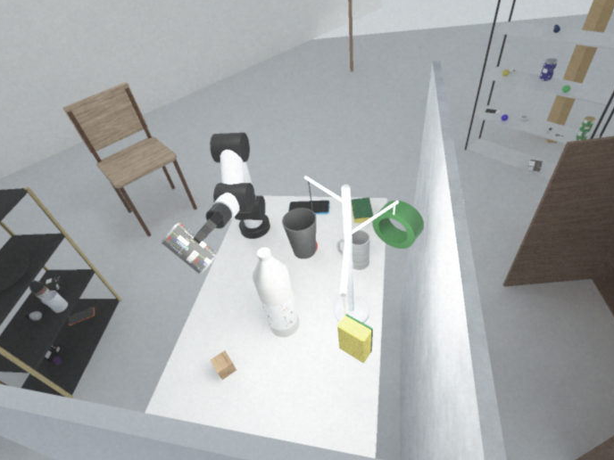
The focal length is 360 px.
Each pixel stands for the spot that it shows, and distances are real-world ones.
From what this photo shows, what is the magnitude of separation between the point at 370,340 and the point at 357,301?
29.1 cm

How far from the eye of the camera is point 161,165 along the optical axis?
2.311 metres

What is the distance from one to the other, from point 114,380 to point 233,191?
4.510 feet

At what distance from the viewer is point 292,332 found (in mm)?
1007

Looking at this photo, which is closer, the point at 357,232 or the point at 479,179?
the point at 357,232

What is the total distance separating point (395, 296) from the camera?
193.3 cm

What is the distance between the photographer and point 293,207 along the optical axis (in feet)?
4.598

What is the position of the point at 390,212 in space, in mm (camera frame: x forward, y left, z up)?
(850, -191, 40)

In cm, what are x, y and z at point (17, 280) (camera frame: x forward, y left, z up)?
(149.4, 125.3, -21.8)

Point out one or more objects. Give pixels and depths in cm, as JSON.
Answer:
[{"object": "block", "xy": [223, 365], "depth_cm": 92.1}, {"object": "mug", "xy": [359, 250], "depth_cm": 109.4}, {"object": "can", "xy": [188, 248], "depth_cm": 83.3}, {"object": "cup", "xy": [302, 238], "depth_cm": 83.3}]

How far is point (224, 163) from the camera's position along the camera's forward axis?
3.439ft

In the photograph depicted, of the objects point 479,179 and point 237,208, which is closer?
point 237,208

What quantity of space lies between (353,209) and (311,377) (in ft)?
2.046

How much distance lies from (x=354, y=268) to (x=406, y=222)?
1.177 ft

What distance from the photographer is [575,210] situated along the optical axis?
5.095 feet

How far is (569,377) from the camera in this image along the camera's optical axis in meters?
1.557

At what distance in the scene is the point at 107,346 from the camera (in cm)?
189.4

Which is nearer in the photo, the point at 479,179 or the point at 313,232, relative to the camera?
the point at 313,232
